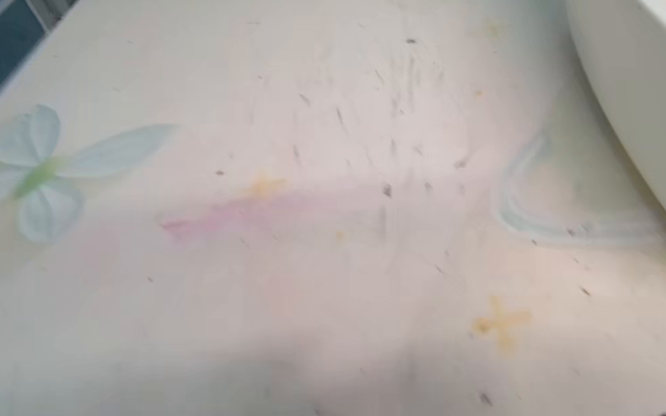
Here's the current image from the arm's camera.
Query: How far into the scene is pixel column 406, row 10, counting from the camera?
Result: approx. 34.3 centimetres
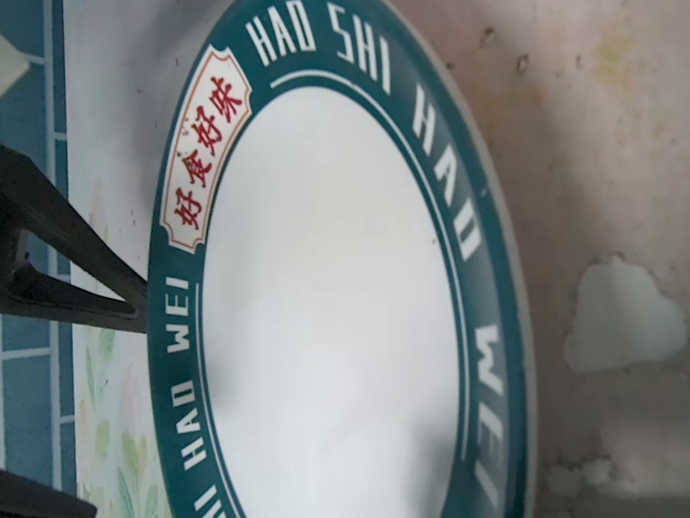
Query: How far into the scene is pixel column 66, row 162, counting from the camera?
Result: approx. 52.0 centimetres
